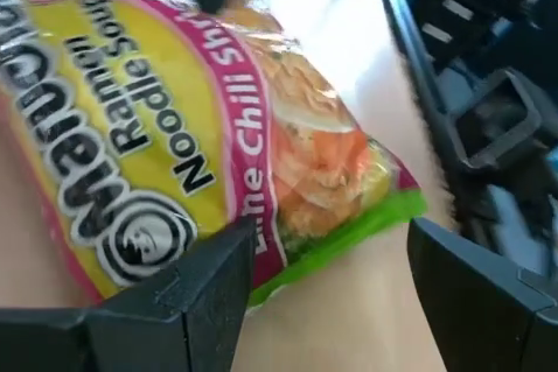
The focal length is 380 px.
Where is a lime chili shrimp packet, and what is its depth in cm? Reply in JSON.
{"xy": [182, 127], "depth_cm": 10.1}
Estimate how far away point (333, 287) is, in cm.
12.7
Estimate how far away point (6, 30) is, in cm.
10.5
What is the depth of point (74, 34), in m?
0.106
